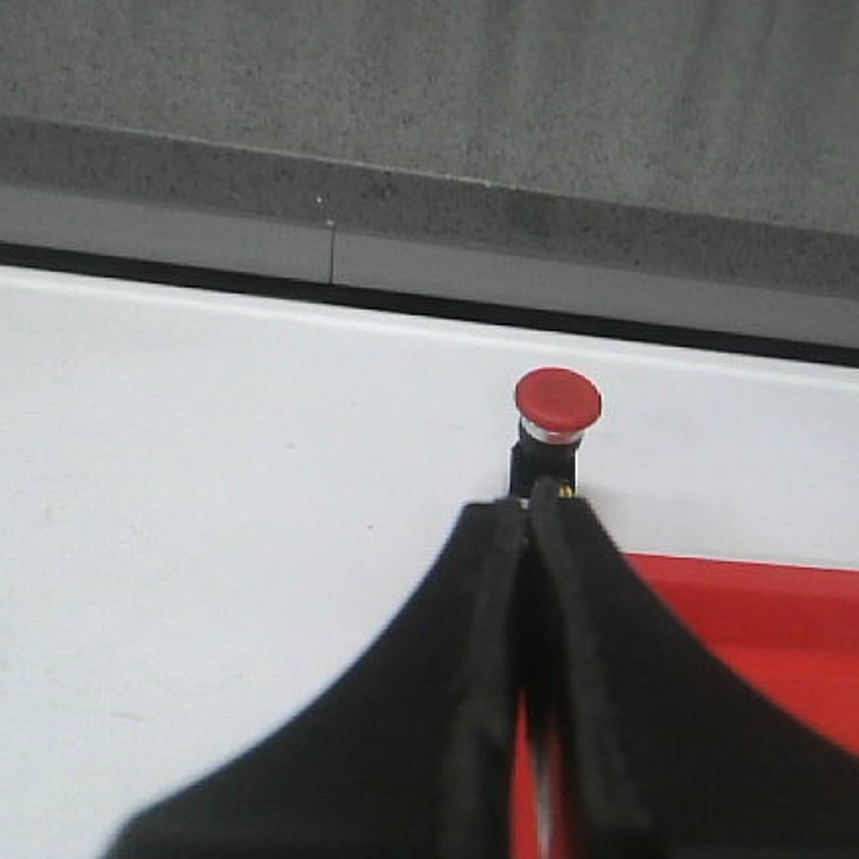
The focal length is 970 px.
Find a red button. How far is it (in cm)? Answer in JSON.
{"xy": [558, 401], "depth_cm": 41.9}
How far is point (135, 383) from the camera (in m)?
0.50
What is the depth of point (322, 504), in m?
0.45
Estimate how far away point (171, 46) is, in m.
0.59
